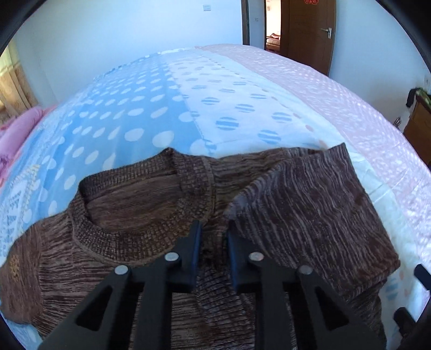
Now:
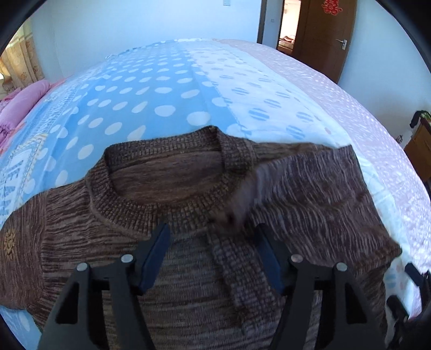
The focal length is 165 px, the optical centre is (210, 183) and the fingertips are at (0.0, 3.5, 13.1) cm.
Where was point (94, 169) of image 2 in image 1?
[73, 201]
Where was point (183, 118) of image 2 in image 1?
[149, 141]
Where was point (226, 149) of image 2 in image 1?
[182, 171]
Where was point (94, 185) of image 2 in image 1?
[75, 215]
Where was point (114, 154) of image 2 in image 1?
[89, 185]
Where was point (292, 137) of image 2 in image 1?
[264, 144]
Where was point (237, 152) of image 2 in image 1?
[193, 173]
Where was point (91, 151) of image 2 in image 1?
[74, 182]
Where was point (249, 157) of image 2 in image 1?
[205, 177]
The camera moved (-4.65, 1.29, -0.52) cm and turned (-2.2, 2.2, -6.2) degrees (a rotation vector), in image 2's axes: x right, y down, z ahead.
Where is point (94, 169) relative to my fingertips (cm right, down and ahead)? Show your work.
Match in image 1: (73, 201)
Lens distortion: too large to triangulate
Depth by eye: about 15.1 cm
Right of the camera: about -13.1 cm
Down from the camera: about -1.5 cm
From the fingertips = (right, down, depth) - fingertips = (-13.1, -1.5, 15.1) - (0.0, 3.5, 13.1) = (-13.1, -5.0, 2.0) cm
Would closing now pinch that exact spot? no
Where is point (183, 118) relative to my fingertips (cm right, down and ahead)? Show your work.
Match in image 1: (149, 141)
Lens distortion: small
Without the rotation = (149, 141) rotated by (2.2, -2.2, 6.2) degrees = (146, 127)
Disparity in x = 146 - 183 = -37 px
Pixels from centre = 146 - 210 = -64 px
Depth = (focal length * move right - pixels from centre * move ahead) / disparity = (165 * (-4.65) - (-64) * (-0.52)) / (-37) = (-767.25 - 33.28) / (-37) = -800.53 / (-37) = 21.6 cm
Right of the camera: about -3.8 cm
Down from the camera: about -9.0 cm
From the fingertips = (right, down, depth) - fingertips = (-3.8, -9.0, 21.6) - (0.0, 3.5, 13.1) = (-3.8, -12.5, 8.5) cm
Would closing now pinch that exact spot? no
